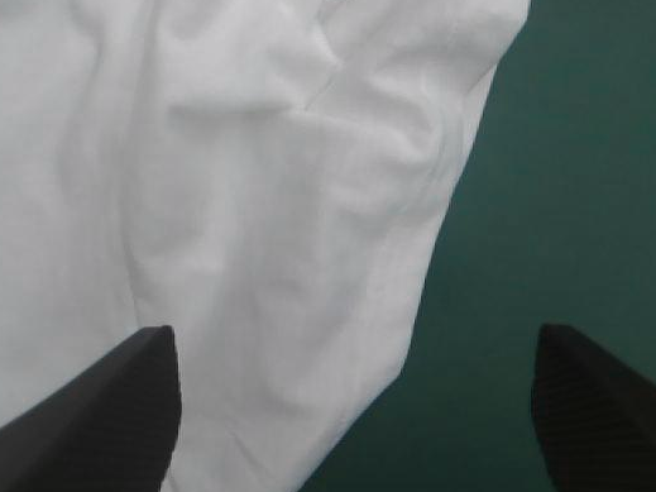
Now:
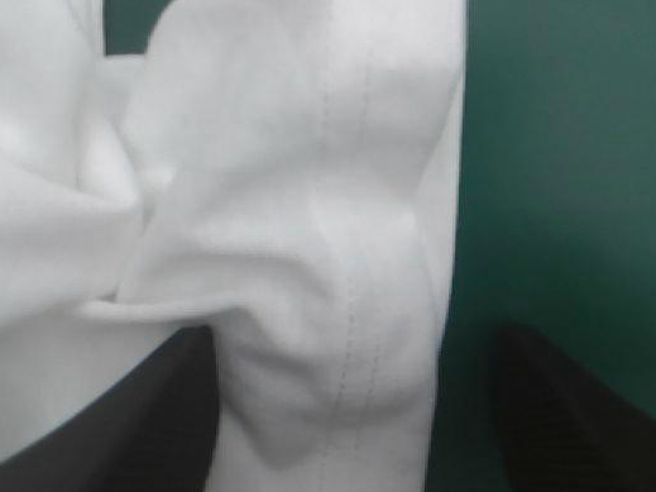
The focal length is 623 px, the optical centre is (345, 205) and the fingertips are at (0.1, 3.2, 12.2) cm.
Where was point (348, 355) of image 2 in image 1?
[430, 167]
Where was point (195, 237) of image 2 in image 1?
[367, 80]
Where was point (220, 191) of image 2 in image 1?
[387, 59]
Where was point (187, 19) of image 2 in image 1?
out of view
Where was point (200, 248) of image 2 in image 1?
[369, 87]
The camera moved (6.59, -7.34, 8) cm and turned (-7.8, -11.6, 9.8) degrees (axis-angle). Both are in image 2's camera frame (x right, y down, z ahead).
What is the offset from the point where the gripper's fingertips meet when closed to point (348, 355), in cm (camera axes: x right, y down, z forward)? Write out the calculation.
Match in image 1: (430, 167)
Lens distortion: small
With the camera's turn undone = (430, 167) rotated by (7.8, 11.6, -9.8) degrees = (551, 50)
Disparity in y = 50 - 355 = -305 px
Pixels from centre = 50 - 205 = -155 px
Depth = (focal length · move down - pixels from centre · move ahead) / disparity = (623 · (-7.34) - (-155) · 8) / (-305) = (-4572.82 - (-1240)) / (-305) = -3332.82 / (-305) = 10.9 cm
Right of the camera = (x - centre x) · depth / focal length = (348 - 345) · 10.9 / 623 = 0.1 cm
Down from the camera = (y - centre y) · depth / focal length = (355 - 205) · 10.9 / 623 = 2.6 cm
From the fingertips = (right, down, depth) - fingertips = (0.1, 2.6, 10.9) - (0.1, 3.2, 12.2) = (0.0, -0.6, -1.3) cm
Between the fingers? maybe
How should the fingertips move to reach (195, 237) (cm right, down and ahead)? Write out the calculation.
Match in image 1: (367, 80)
Lens distortion: small
With the camera's turn undone = (367, 80) rotated by (7.8, 11.6, -9.8) degrees = (468, -29)
Disparity in x = 468 - 195 = 273 px
Pixels from centre = 468 - 345 = 123 px
Depth = (focal length · move right - pixels from centre · move ahead) / disparity = (623 · 6.59 - 123 · 8) / 273 = (4105.57 - 984) / 273 = 3121.57 / 273 = 11.4 cm
Right of the camera = (x - centre x) · depth / focal length = (195 - 345) · 11.4 / 623 = -2.7 cm
Down from the camera = (y - centre y) · depth / focal length = (237 - 205) · 11.4 / 623 = 0.6 cm
From the fingertips = (right, down, depth) - fingertips = (-2.7, 0.6, 11.4) - (0.1, 3.2, 12.2) = (-2.8, -2.6, -0.8) cm
Between the fingers? no
